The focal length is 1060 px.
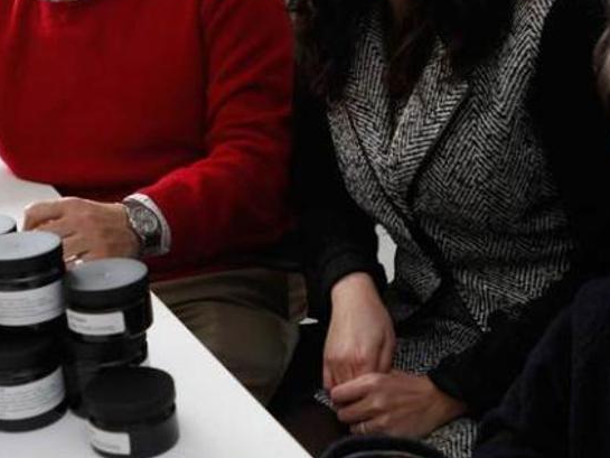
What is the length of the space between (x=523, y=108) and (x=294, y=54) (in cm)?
39

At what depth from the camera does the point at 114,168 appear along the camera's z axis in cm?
160

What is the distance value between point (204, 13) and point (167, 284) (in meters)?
0.41

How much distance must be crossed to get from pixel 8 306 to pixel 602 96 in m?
0.57

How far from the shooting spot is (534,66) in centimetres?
122

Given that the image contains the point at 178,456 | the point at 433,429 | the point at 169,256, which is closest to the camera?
the point at 178,456

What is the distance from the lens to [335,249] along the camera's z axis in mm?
1439

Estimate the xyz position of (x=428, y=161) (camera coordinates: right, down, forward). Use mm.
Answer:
(147, -81, 1287)

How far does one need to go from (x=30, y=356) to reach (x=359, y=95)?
62 centimetres

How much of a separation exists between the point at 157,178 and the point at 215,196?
200mm

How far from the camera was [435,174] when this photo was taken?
50.8 inches

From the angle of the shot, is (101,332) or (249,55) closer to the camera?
(101,332)

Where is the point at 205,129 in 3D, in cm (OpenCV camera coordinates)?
(-15, -15, 161)

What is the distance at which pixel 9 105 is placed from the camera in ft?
5.35

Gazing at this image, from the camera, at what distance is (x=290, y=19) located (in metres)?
1.55

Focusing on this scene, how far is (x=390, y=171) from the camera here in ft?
4.34

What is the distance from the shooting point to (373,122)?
1347 mm

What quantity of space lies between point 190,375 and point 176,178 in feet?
1.54

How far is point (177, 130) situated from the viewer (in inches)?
62.8

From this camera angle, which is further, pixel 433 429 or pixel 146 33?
pixel 146 33

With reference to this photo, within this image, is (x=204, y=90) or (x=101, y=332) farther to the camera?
(x=204, y=90)

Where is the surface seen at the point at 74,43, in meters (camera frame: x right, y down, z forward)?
(-0.35, -0.28, 1.59)

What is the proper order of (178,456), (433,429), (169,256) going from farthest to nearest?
(169,256) → (433,429) → (178,456)
